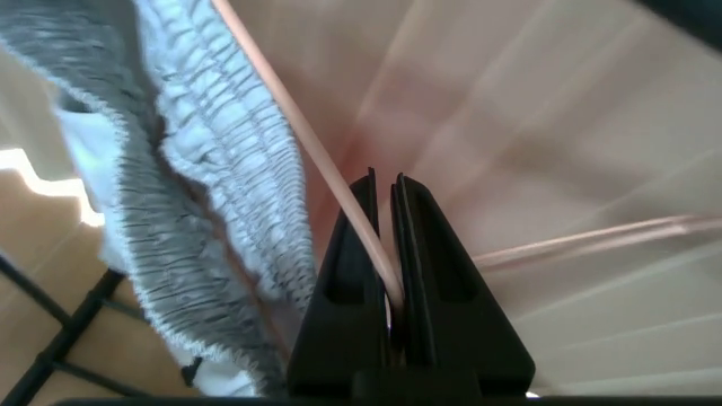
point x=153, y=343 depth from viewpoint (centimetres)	85.1
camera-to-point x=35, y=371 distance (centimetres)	75.1
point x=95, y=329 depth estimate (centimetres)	81.6
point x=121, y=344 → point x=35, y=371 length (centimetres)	15.3
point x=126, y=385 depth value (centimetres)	79.2
